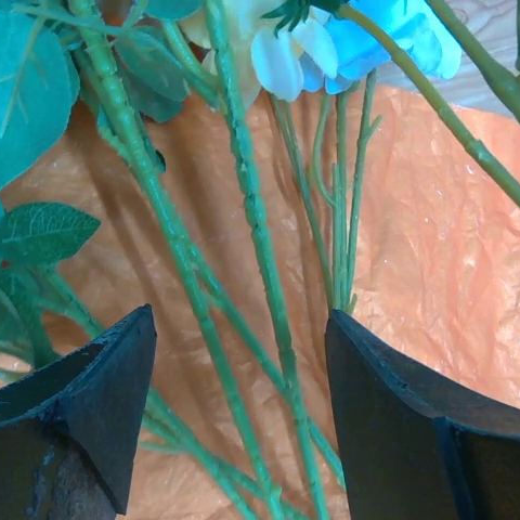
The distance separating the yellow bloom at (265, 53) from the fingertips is eight centimetres.
